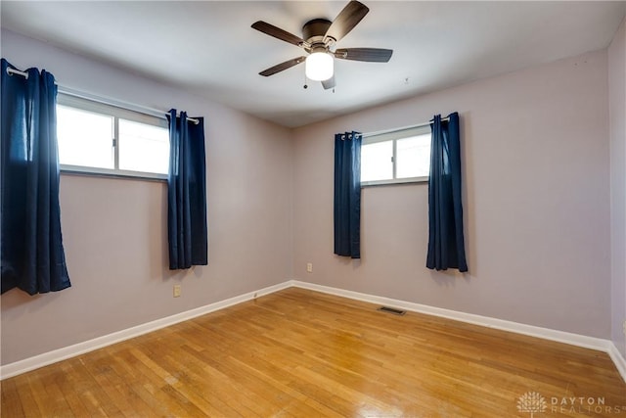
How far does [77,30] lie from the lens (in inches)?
81.7

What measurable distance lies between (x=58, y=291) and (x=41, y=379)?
1.97 ft

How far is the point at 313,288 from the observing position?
418cm

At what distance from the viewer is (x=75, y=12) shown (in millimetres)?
1893

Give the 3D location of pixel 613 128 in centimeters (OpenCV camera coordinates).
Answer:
(235, -63, 221)

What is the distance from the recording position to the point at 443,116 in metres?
3.09

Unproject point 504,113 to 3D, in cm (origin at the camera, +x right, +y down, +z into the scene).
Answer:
(186, -93, 275)

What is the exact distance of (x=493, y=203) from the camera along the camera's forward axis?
2.80 meters

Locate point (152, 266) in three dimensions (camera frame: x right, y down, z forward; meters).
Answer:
(-1.60, 0.57, 2.82)

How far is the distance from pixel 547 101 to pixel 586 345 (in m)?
2.12

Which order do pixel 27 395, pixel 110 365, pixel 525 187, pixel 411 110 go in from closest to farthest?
pixel 27 395 → pixel 110 365 → pixel 525 187 → pixel 411 110

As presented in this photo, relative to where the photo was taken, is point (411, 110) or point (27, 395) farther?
point (411, 110)

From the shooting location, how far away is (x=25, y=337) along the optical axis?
2.09 m

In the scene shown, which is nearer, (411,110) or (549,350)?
(549,350)

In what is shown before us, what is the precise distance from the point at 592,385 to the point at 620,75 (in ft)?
7.14

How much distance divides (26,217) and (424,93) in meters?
3.77

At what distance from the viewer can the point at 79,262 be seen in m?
2.35

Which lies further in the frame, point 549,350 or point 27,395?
point 549,350

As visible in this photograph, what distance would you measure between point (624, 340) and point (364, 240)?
2.34m

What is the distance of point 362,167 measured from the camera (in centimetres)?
374

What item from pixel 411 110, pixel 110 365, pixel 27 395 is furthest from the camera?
pixel 411 110

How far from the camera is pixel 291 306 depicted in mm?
3445

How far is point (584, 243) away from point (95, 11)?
13.4 ft
